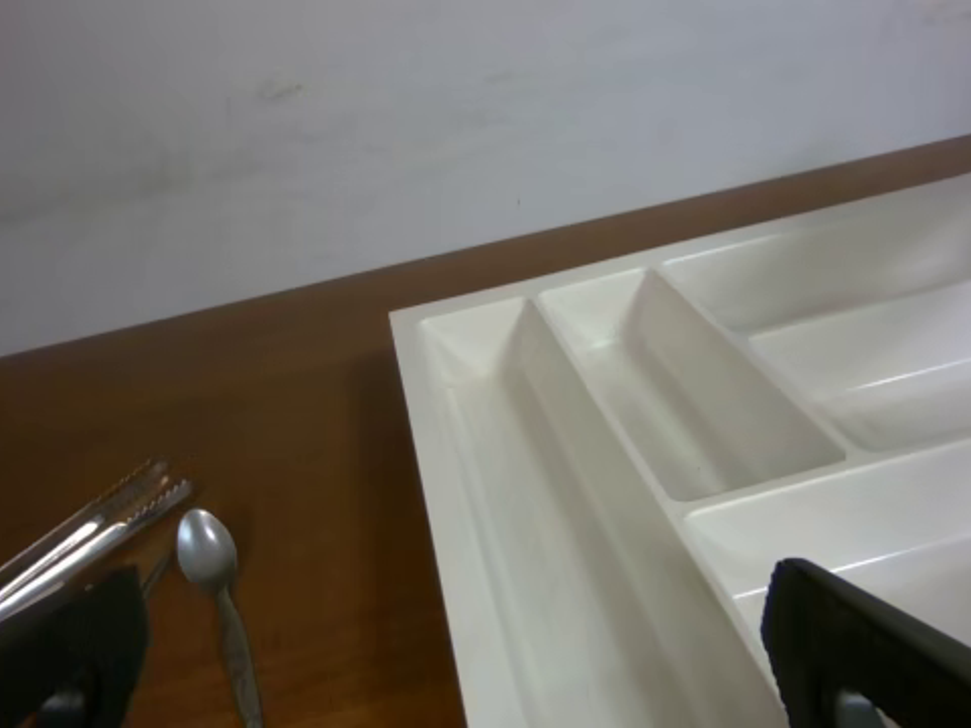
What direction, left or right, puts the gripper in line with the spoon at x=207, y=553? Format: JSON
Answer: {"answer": "left"}
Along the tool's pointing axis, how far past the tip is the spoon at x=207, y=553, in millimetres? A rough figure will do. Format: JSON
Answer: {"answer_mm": 178}
